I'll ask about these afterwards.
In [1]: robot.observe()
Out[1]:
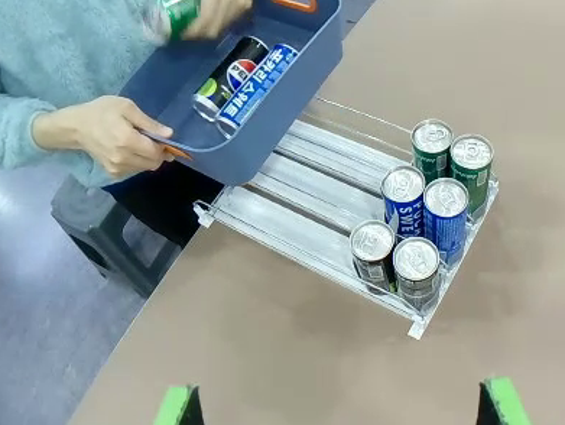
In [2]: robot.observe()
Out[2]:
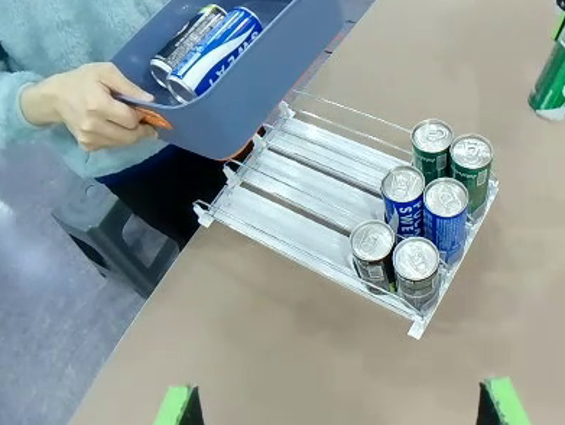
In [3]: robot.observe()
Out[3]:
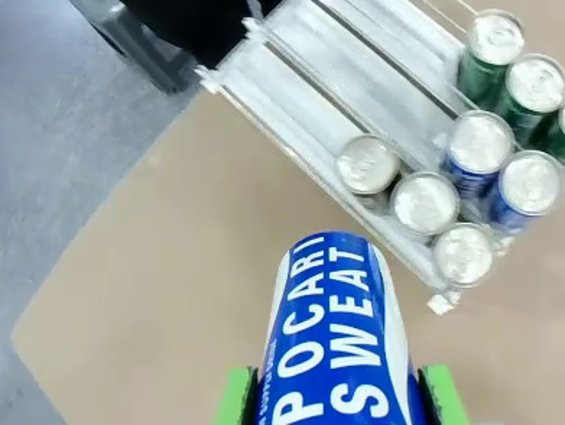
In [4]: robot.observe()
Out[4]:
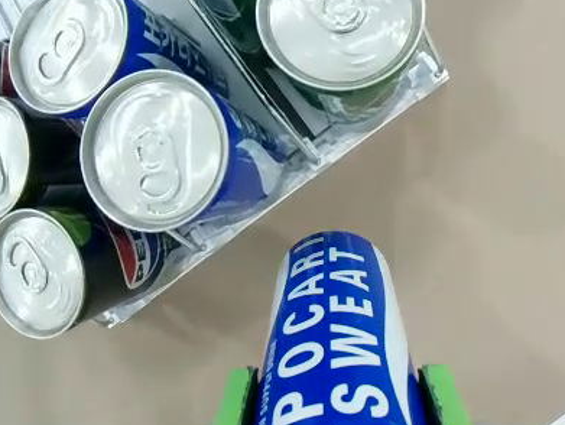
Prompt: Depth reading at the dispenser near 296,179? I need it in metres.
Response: It's about 0.290 metres away.

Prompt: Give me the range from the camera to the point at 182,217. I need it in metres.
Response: I'd say 0.166 metres.

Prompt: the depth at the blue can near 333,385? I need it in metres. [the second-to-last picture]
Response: Around 0.121 metres.

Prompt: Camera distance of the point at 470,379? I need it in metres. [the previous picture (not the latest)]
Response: About 0.493 metres from the camera.

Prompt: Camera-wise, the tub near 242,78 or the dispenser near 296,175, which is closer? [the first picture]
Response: the tub

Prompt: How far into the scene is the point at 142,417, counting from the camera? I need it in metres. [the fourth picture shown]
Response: Roughly 0.329 metres.

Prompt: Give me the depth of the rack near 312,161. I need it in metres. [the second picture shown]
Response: About 0.803 metres.

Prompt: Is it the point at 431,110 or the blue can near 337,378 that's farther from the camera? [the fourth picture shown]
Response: The point at 431,110 is further.

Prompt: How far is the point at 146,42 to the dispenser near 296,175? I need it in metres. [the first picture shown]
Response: Around 0.304 metres.

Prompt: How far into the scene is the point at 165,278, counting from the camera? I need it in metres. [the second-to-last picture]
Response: Roughly 0.591 metres.

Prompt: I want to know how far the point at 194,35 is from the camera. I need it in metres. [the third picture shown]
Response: Estimated at 0.814 metres.

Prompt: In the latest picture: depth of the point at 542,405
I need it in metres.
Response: About 0.287 metres.

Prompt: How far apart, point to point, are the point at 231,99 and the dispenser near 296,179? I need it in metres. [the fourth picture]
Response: About 0.060 metres.

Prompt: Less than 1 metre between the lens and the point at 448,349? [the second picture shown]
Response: yes

